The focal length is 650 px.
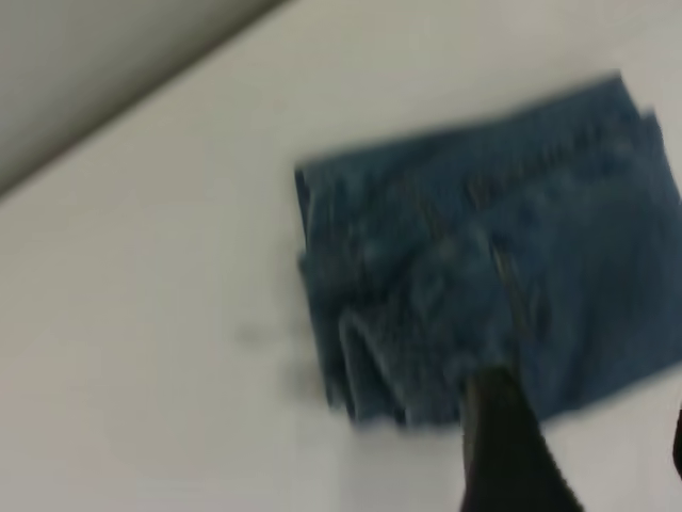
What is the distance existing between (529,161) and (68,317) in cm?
32.9

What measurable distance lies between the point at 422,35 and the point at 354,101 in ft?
0.239

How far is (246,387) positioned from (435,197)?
0.180 meters

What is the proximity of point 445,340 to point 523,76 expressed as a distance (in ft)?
0.674

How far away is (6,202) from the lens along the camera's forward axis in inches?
17.95

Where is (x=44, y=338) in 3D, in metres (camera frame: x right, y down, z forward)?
(-0.201, 0.050, 0.436)

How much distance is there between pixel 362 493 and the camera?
0.426m

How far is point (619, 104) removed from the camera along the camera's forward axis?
46.1 centimetres

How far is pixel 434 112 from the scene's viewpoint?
0.471m

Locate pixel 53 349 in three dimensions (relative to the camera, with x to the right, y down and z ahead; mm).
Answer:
(-194, 57, 435)

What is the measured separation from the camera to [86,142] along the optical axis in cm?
46.5

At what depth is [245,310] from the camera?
0.440 metres

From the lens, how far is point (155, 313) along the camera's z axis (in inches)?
17.29

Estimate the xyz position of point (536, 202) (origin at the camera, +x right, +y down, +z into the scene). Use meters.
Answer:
(0.127, -0.041, 0.442)

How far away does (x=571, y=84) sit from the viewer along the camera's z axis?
0.478m

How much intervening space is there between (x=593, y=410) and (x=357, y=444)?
0.155m

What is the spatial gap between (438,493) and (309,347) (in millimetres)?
126

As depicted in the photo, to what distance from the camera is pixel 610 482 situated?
42.1cm
